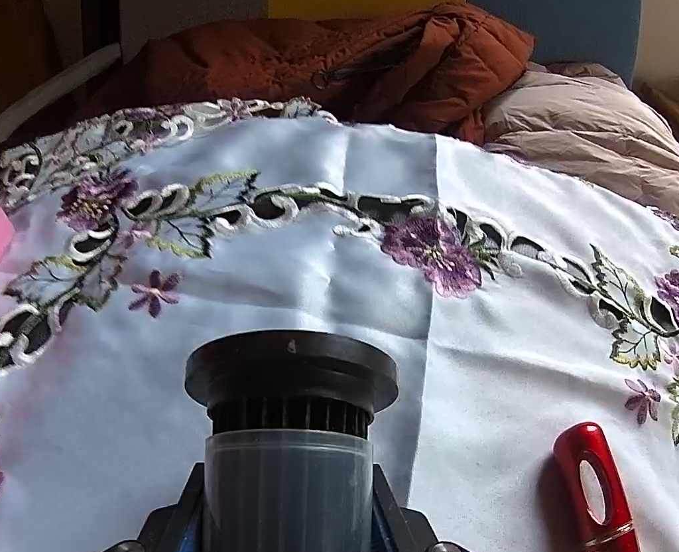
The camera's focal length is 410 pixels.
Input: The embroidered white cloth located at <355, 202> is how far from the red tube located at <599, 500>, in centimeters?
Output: 20.4
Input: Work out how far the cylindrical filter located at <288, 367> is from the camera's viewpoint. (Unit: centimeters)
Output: 8.4
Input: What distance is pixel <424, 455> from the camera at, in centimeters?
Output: 14.5
